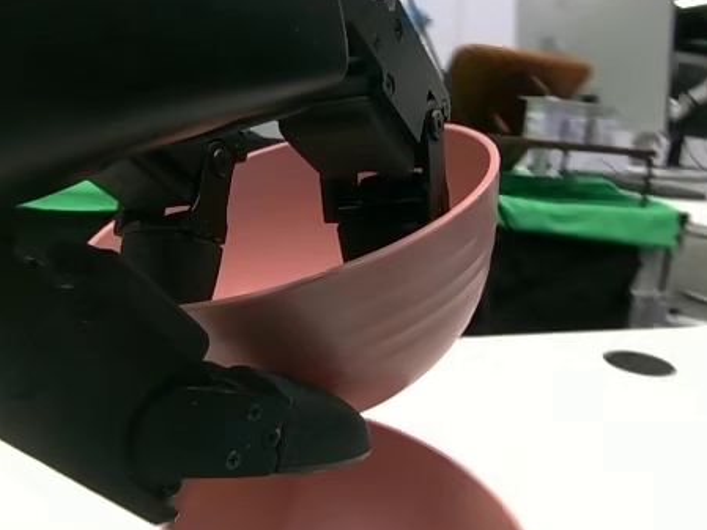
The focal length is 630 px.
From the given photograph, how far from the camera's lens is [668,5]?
3.992ft

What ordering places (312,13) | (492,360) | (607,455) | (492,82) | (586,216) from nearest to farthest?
(312,13) < (607,455) < (492,360) < (586,216) < (492,82)

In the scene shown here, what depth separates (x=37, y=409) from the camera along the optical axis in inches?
3.36

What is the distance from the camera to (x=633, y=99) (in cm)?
132.7

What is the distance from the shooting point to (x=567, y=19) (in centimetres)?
148.7

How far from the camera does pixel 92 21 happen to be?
59mm

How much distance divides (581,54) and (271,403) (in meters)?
1.545

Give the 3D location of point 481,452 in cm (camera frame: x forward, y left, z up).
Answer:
(38.4, -7.8, -11.5)

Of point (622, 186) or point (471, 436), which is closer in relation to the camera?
point (471, 436)

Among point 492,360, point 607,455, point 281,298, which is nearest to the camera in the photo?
point 281,298

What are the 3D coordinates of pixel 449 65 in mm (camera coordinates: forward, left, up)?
(1077, -167, 350)

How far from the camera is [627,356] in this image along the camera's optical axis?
0.570 meters

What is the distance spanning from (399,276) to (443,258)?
0.014 m

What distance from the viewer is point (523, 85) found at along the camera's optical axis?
1.056 m

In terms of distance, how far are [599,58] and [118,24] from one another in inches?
60.33

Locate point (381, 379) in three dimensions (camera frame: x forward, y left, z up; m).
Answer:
(0.151, -0.007, -0.028)

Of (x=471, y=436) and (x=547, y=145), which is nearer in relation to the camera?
(x=471, y=436)

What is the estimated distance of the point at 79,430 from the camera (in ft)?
0.295

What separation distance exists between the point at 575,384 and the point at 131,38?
0.495m

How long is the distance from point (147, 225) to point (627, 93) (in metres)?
1.402

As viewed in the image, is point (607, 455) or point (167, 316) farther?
point (607, 455)

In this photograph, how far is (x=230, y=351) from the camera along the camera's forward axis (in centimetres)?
13.8

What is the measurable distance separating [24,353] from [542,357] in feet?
1.709
